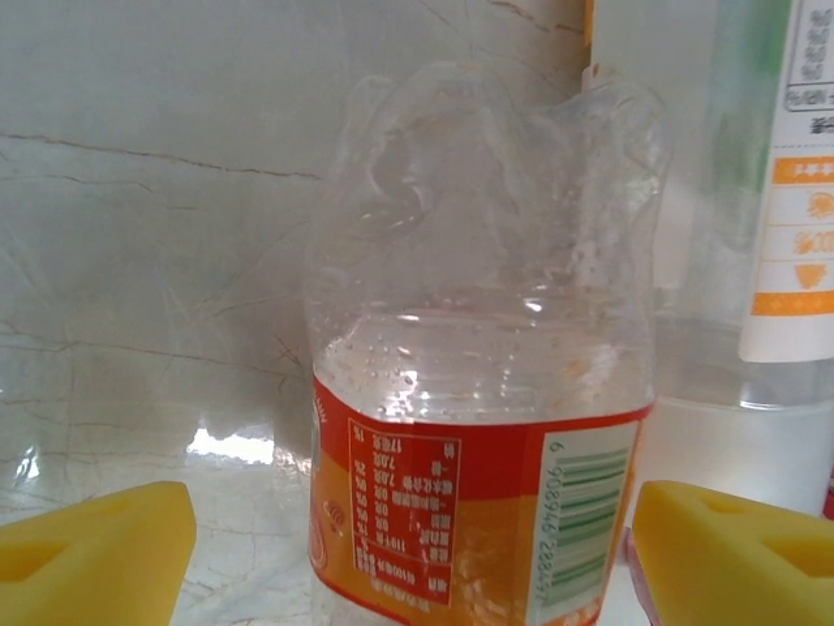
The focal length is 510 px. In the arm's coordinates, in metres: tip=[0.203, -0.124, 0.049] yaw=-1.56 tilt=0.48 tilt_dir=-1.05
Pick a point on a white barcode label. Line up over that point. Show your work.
White barcode label: at (587, 463)
Going straight down, the gripper lands at: (413, 508)
Error right in the image ~ 0.016 m
Error up in the image ~ 0.017 m
Image right, in the arm's axes = (cos(yaw), sin(yaw)) = (cos(-1.56), sin(-1.56)) = (0.011, -1.000)
Image up, in the arm's axes = (-sin(yaw), cos(yaw)) = (1.000, 0.011)
Move = error right * image right + error up * image up = 0.016 * (0.011, -1.000) + 0.017 * (1.000, 0.011) = (0.017, -0.016) m
Target = tip + move = (0.203, -0.124) + (0.017, -0.016) = (0.220, -0.140) m
Length of the move = sqrt(0.017**2 + (-0.016)**2) = 0.023 m
Lined up before moving (within 0.02 m)? 0.023 >= 0.02, so no
